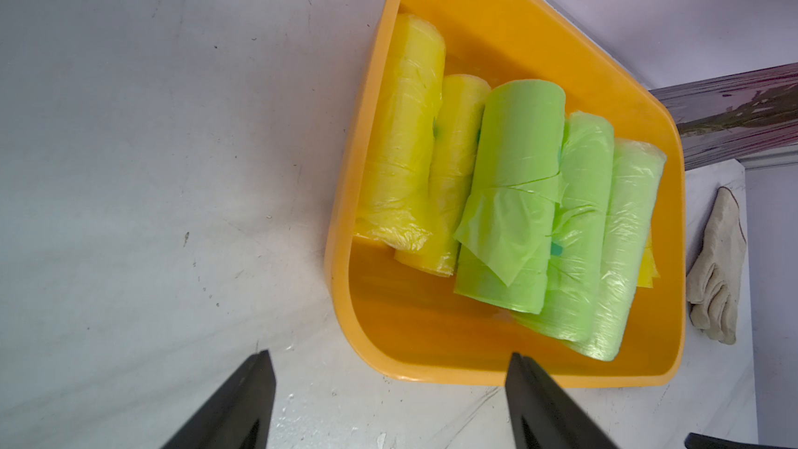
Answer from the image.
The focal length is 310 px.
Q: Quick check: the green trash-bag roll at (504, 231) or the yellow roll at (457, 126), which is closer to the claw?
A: green trash-bag roll
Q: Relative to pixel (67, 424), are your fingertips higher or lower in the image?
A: higher
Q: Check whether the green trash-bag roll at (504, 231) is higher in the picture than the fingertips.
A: yes
